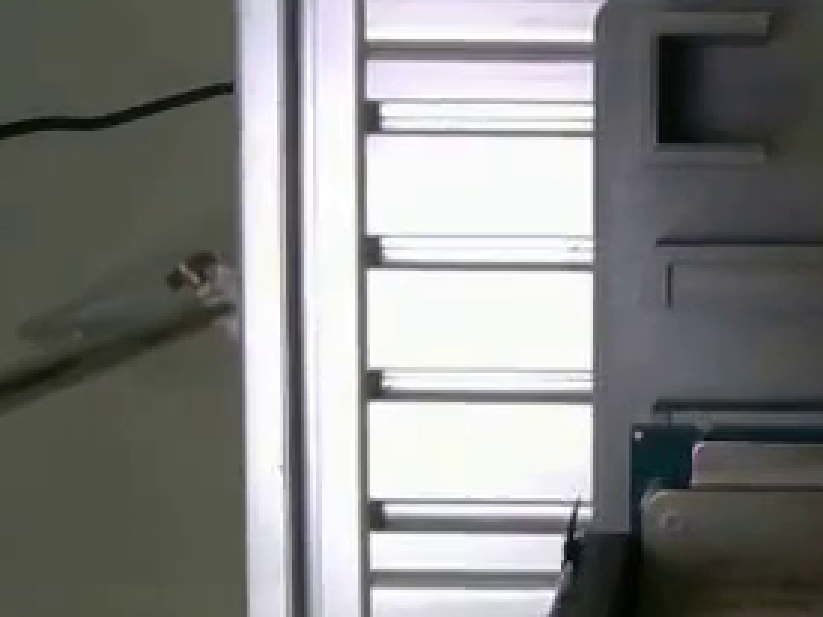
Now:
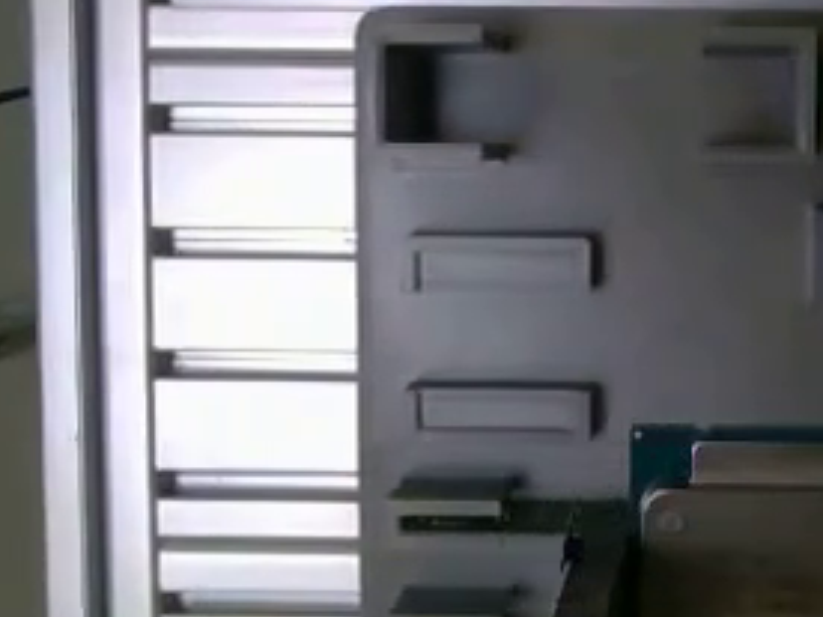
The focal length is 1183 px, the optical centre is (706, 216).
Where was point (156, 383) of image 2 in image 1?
[369, 405]
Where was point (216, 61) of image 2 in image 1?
[435, 54]
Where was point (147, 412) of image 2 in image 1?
[358, 438]
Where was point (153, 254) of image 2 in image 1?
[366, 266]
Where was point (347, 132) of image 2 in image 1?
[583, 132]
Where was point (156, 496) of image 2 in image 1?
[367, 528]
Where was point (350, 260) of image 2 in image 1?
[584, 271]
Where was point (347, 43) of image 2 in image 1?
[584, 34]
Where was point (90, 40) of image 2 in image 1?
[296, 30]
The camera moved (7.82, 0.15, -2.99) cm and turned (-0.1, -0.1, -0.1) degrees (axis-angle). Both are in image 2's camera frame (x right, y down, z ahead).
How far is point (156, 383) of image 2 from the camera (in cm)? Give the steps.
In image 1: (369, 405)
Lens distortion: small
Without the rotation = (369, 405) rotated by (0.1, 0.1, 0.1) degrees = (371, 402)
Disparity in x = 371 - 156 = 215 px
Pixels from centre = 371 - 706 = -335 px
Depth = (focal length × move right - pixels from centre × move ahead) / disparity = (1183 × 7.82 - (-335) × (-2.99)) / 215 = (9251.06 - 1001.65) / 215 = 8249.41 / 215 = 38.4 cm
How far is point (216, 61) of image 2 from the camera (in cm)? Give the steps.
In image 1: (435, 54)
Lens distortion: small
Without the rotation = (435, 54) rotated by (0.1, 0.1, 0.1) degrees = (437, 51)
Disparity in x = 437 - 216 = 221 px
Pixels from centre = 437 - 706 = -269 px
Depth = (focal length × move right - pixels from centre × move ahead) / disparity = (1183 × 7.82 - (-269) × (-2.99)) / 221 = (9251.06 - 804.31) / 221 = 8446.75 / 221 = 38.2 cm
